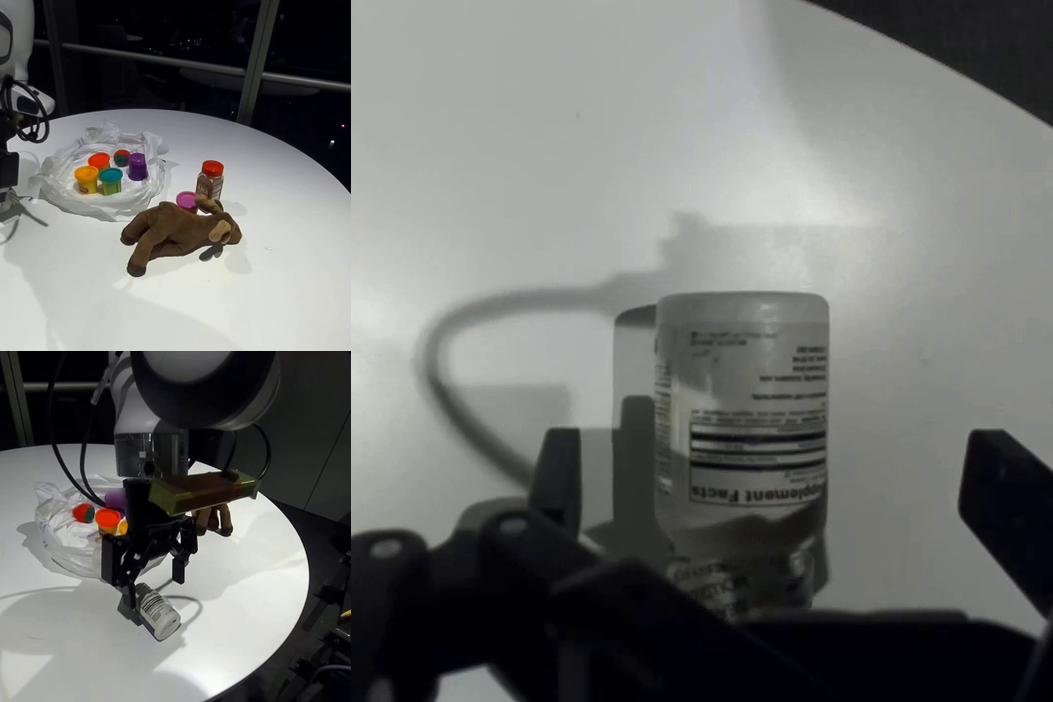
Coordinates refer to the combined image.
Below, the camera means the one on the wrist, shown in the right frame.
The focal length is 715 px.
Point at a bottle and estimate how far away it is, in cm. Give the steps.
Location: (743, 390)
Endpoints: (654, 453), (826, 453)
Apparent size = 826 − 654 = 172 px
Actual size ≈ 4.5 cm
Distance from the camera = focal length × actual size ÷ apparent size = 715 × 4.5 ÷ 172 = 18.7 cm
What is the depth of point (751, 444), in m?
0.178
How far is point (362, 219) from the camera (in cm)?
20.9
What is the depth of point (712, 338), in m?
0.178
